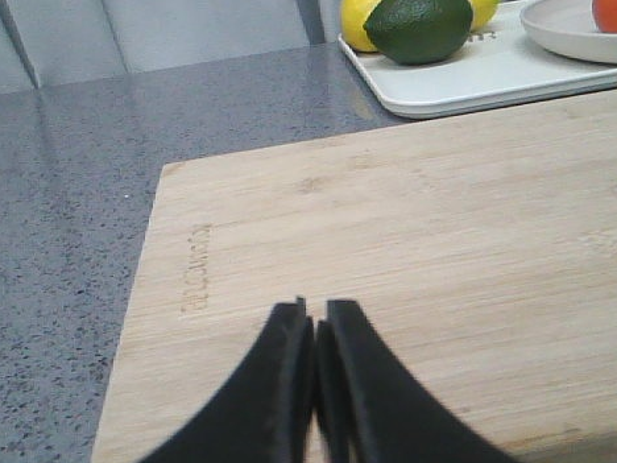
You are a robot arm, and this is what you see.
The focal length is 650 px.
Which of pixel [289, 408] or pixel [555, 314] is the shorter distance from the camera? Answer: pixel [289, 408]
At what distance from the camera does pixel [398, 462] appear (m)? A rough figure will do. Answer: 0.07 meters
Please report the distance between the lens and pixel [429, 228]. (Unit: m) A rough figure will do. Answer: 0.27 meters
